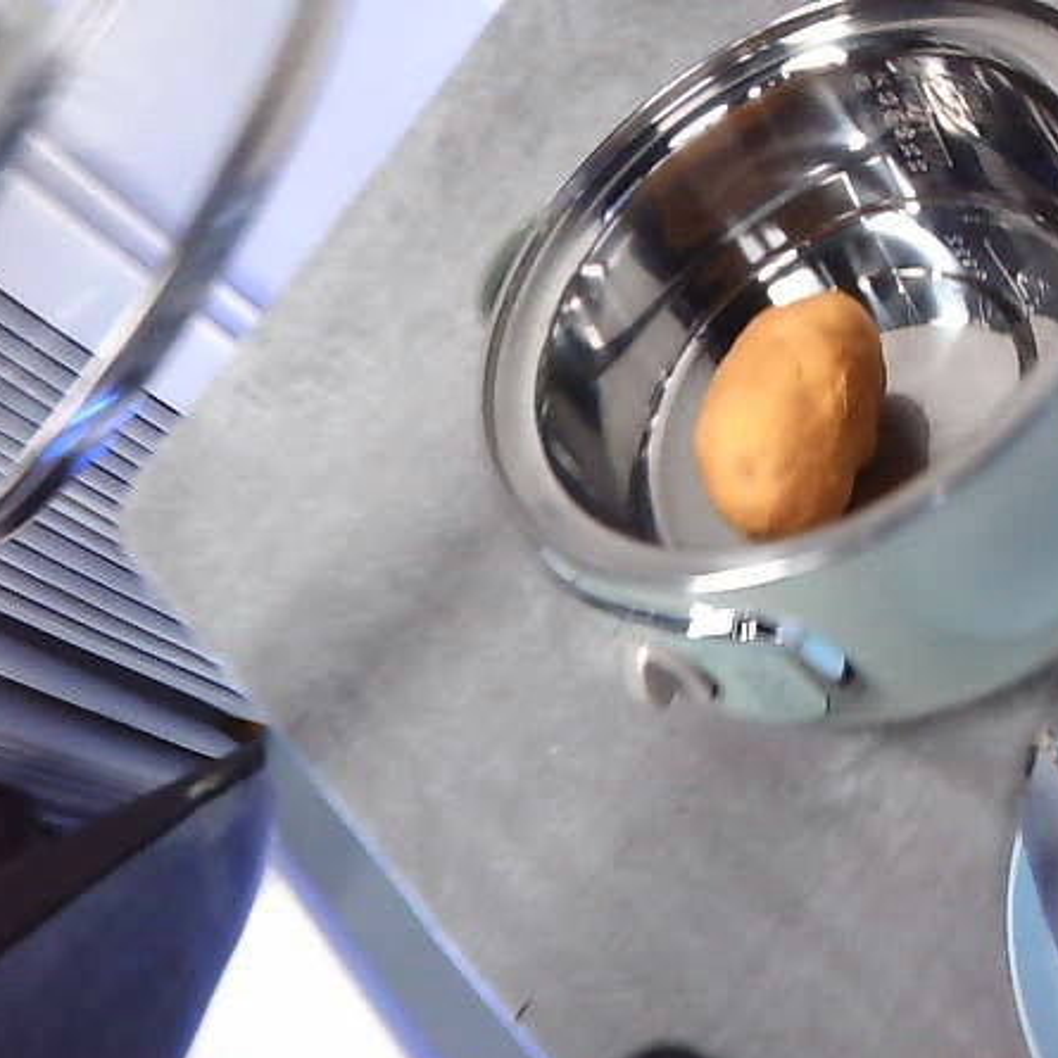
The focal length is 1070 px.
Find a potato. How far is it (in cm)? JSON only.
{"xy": [792, 412], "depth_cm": 37.1}
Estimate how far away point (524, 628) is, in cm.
53.1
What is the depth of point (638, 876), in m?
0.436
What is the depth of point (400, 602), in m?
0.586
